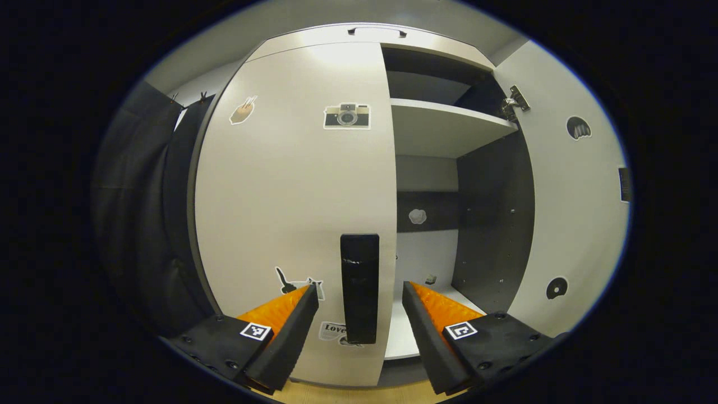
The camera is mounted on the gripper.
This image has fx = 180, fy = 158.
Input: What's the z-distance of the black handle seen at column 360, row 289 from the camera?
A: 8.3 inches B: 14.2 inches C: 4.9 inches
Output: C
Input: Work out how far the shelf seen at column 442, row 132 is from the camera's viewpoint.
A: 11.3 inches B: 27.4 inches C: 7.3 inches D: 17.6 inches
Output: A
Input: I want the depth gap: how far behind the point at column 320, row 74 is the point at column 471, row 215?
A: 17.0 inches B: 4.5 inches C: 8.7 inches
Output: C
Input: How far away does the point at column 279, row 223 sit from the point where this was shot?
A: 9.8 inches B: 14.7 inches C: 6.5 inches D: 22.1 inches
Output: C
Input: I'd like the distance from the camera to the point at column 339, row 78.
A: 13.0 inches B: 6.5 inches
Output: B
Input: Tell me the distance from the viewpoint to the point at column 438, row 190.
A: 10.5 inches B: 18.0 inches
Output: B
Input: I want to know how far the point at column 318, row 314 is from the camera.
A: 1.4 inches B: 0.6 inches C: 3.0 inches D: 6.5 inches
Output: D
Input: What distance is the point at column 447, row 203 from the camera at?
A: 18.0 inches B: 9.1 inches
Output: A
